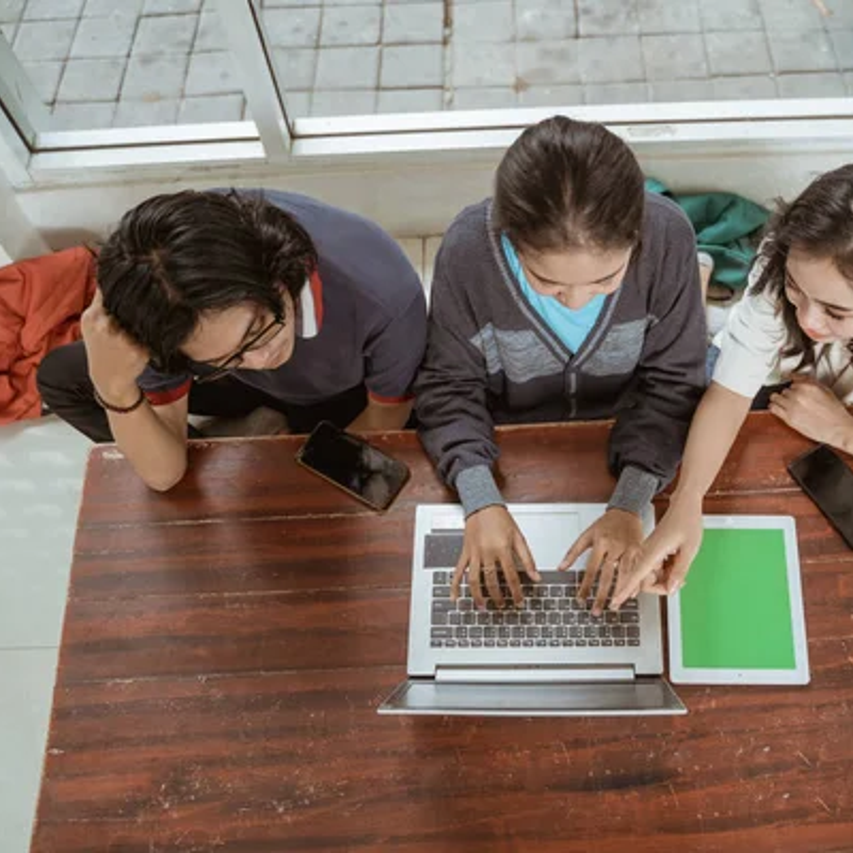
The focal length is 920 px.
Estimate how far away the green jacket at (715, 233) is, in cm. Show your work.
Opposite edges: (645, 184), (765, 226)
Real size across the view ≈ 31.2 cm
Apparent size = √((765 − 645)² + (226 − 184)²) = 127 px
Depth = focal length × real size / apparent size = 920 × 31.2 / 127 = 226.0 cm
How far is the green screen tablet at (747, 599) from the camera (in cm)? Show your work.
Opposite edges: (738, 514), (738, 685)
Real size across the view ≈ 23.4 cm
Apparent size = 685 − 514 = 171 px
Depth = focal length × real size / apparent size = 920 × 23.4 / 171 = 125.9 cm
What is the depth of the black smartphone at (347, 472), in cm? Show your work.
Opposite edges: (308, 434), (400, 493)
Real size across the view ≈ 16.1 cm
Apparent size = √((400 − 308)² + (493 − 434)²) = 109 px
Depth = focal length × real size / apparent size = 920 × 16.1 / 109 = 135.9 cm
